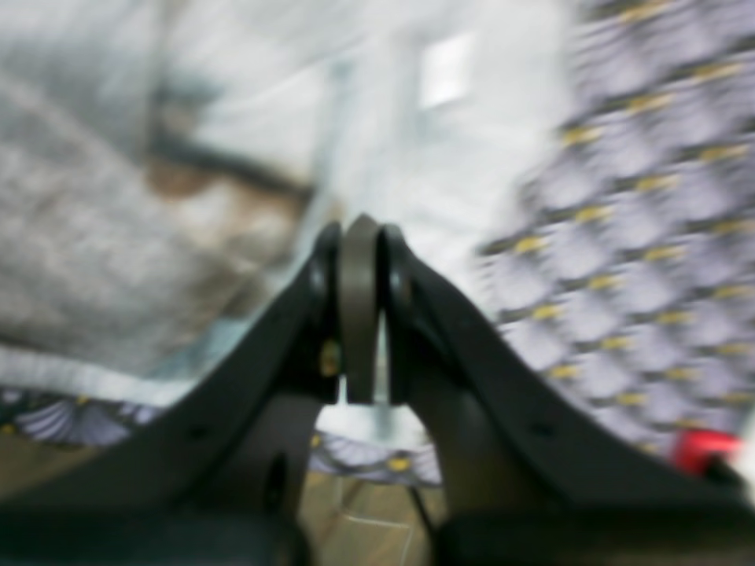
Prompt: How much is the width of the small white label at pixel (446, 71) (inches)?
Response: 0.6 in.

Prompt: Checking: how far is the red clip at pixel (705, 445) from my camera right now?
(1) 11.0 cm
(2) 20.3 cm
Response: 2

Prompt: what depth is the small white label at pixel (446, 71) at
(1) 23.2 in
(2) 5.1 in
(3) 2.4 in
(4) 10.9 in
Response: 2

